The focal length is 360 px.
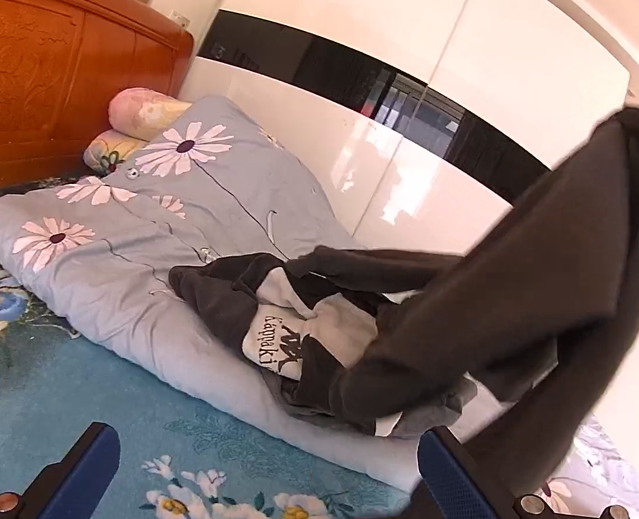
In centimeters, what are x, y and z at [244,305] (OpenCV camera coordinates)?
(-10.7, 6.5, 50.2)

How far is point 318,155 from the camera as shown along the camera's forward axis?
5.377ft

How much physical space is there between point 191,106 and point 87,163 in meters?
0.388

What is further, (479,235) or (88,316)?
(479,235)

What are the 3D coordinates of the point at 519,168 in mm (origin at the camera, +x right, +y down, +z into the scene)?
(1018, -488, 1587)

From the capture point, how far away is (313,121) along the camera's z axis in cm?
159.6

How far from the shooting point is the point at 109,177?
29.15 inches

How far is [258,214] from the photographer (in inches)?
34.87

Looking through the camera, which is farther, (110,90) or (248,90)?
(248,90)

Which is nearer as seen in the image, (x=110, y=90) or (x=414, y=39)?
(x=110, y=90)

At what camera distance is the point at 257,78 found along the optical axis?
1555 millimetres

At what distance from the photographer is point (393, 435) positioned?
440 millimetres

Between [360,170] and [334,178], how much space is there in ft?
0.421

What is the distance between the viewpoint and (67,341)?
374 mm

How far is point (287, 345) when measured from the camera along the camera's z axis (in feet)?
1.501

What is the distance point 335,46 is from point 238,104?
1.777 feet

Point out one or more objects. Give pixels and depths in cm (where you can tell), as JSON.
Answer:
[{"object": "dark grey sweatshirt", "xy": [525, 305]}, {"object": "folded blue-grey daisy duvet", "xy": [154, 235], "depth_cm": 59.5}]

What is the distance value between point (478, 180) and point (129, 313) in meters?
1.665
